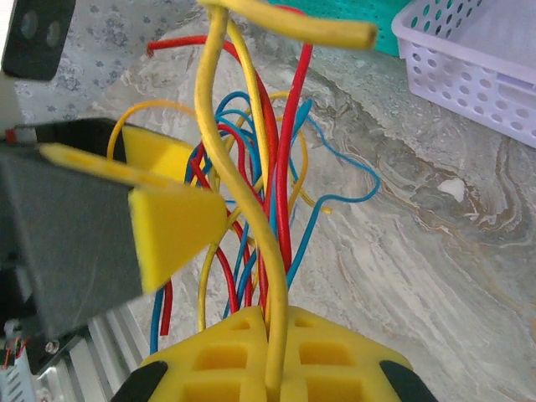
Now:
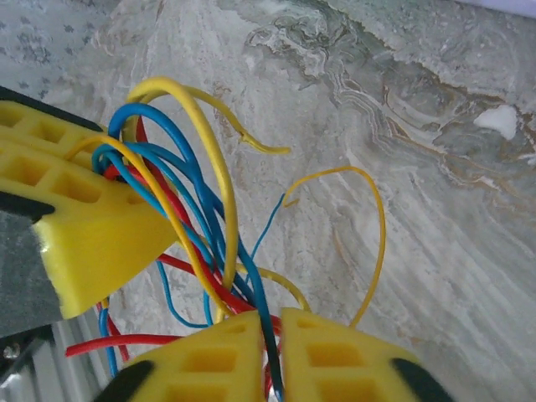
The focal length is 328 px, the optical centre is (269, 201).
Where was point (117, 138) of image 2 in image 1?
moved
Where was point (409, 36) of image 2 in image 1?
[395, 119]
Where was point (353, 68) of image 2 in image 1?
[355, 137]
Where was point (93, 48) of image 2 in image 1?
[123, 84]
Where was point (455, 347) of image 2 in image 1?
[421, 340]
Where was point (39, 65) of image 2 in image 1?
[68, 92]
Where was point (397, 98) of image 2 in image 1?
[386, 164]
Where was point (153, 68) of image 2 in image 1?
[184, 112]
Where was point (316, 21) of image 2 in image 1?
[326, 96]
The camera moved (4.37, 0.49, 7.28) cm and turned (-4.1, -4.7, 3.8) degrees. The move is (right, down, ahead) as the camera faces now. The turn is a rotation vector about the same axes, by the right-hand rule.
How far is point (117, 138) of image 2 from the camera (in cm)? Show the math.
Same point in image 1: it moved, so can't triangulate
Depth ≈ 8.3 cm
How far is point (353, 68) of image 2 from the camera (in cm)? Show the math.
Same point in image 1: (355, 137)
Lens distortion: small
With the camera's turn undone = (355, 137) rotated by (4.1, 4.7, -3.8) degrees = (381, 104)
Shift in y = 104 - 68 = 36 px
Pixels from centre = 104 - 201 = -97 px
Depth = (focal length · move down - pixels from centre · move ahead) / shift = (328 · 0.49 - (-97) · 7.28) / 36 = (160.72 - (-706.16)) / 36 = 866.88 / 36 = 24.1 cm
